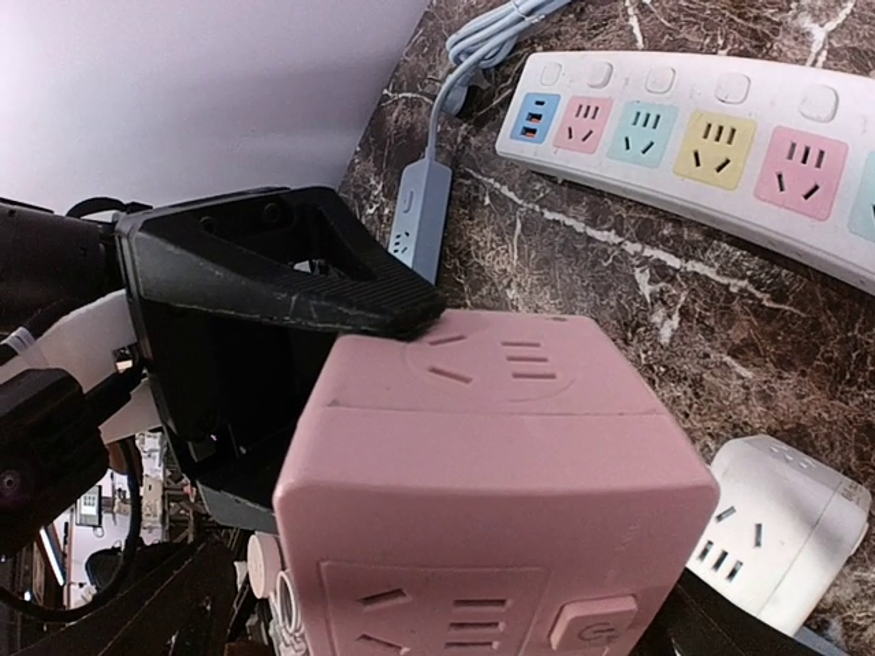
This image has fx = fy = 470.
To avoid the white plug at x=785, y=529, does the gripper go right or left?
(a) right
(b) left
(b)
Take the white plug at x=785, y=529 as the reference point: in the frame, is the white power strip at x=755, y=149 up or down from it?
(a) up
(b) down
(a)
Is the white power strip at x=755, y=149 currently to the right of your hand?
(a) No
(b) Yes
(b)
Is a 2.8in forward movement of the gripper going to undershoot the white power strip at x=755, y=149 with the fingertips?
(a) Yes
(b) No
(a)
